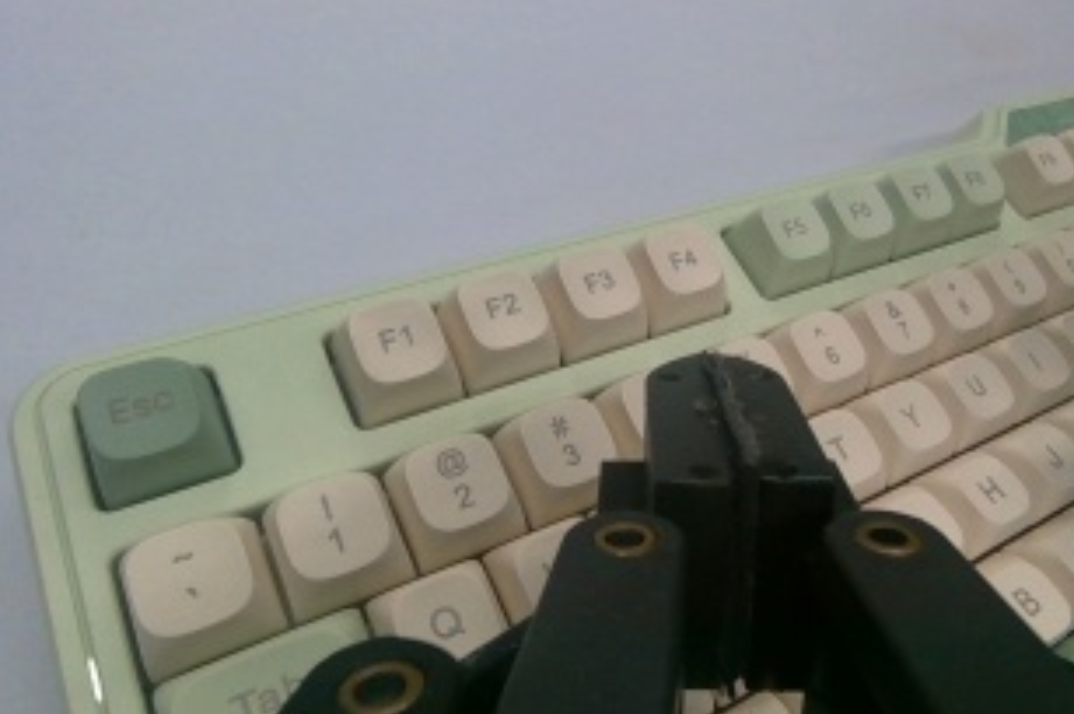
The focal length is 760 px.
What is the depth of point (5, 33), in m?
0.199
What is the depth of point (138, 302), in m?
0.163
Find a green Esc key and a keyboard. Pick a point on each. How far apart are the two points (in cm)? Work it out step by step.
Green Esc key: at (159, 442), depth ≈ 10.7 cm
Keyboard: at (306, 470), depth ≈ 11.9 cm
Gap in the image plane ≈ 1.7 cm
Depth gap = 11.9 − 10.7 = 1.2 cm
Total distance = √(gap in the image plane² + depth gap²) = √(1.7² + 1.2²) = 2.1 cm
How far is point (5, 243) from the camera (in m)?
0.165
